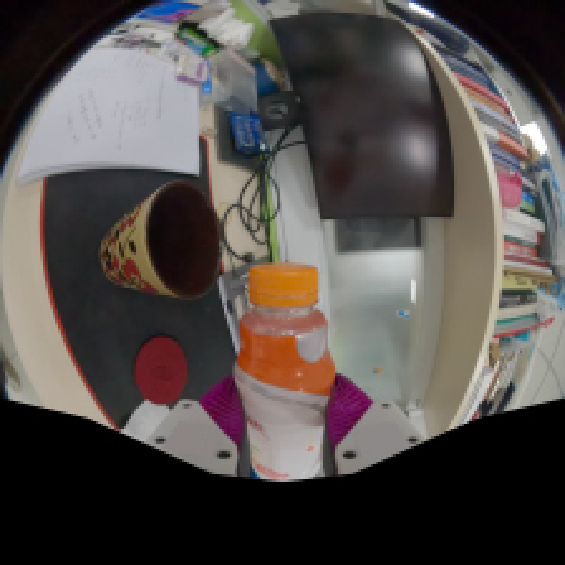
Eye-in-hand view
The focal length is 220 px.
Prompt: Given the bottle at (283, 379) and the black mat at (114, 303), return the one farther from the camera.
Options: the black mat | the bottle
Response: the black mat

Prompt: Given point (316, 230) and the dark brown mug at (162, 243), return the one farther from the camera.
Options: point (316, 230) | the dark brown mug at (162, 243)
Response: point (316, 230)

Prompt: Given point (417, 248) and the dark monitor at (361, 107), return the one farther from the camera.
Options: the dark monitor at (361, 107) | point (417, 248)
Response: point (417, 248)

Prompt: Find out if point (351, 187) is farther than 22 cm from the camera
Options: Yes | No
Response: Yes

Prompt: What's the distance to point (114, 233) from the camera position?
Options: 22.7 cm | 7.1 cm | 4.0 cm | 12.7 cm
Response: 12.7 cm

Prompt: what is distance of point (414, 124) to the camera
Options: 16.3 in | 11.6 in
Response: 11.6 in

